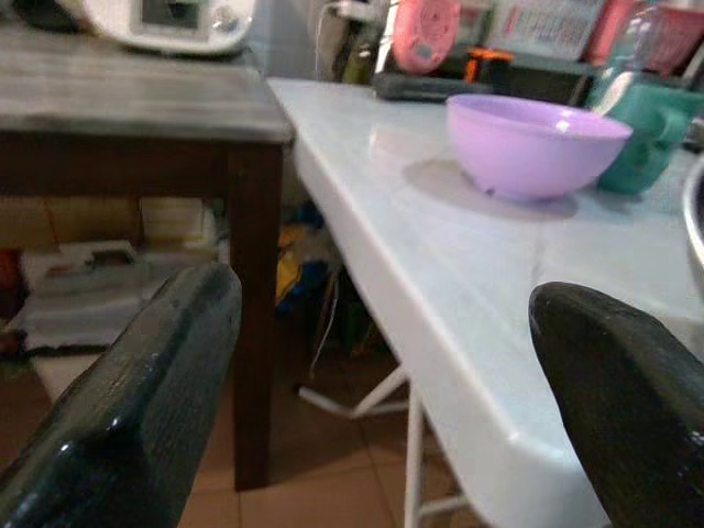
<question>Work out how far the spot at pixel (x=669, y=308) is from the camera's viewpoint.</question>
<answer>237 mm</answer>
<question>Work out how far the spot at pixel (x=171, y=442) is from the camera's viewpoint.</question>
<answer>65 mm</answer>
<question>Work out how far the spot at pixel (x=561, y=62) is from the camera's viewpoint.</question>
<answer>872 mm</answer>
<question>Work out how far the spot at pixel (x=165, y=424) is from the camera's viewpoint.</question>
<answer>63 mm</answer>
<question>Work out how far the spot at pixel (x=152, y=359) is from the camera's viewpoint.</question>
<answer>63 mm</answer>
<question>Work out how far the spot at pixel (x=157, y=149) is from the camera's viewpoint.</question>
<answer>446 mm</answer>
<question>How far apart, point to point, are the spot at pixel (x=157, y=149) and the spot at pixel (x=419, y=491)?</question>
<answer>622 mm</answer>
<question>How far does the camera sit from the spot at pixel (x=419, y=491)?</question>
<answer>708 mm</answer>
